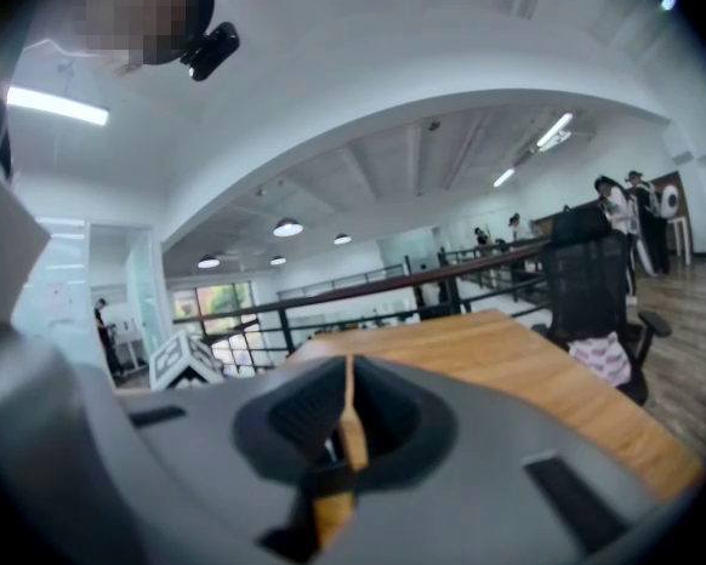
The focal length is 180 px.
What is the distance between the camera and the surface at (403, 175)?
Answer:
Around 466.0cm
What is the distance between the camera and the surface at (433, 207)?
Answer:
Around 554.2cm
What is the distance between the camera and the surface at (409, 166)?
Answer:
Around 422.3cm
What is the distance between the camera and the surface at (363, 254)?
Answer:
Around 631.2cm
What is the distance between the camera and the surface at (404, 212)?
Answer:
Around 582.3cm
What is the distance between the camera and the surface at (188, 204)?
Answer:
Around 163.8cm
